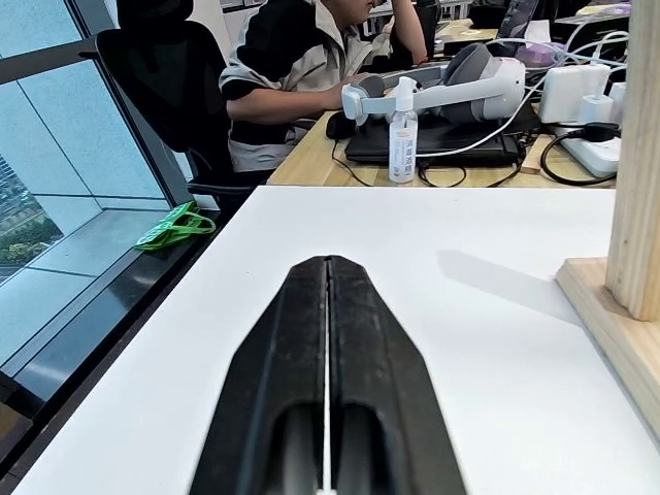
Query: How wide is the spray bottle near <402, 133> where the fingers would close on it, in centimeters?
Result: It's about 3.8 centimetres across.
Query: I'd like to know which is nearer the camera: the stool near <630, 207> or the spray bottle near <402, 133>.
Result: Closer: the stool
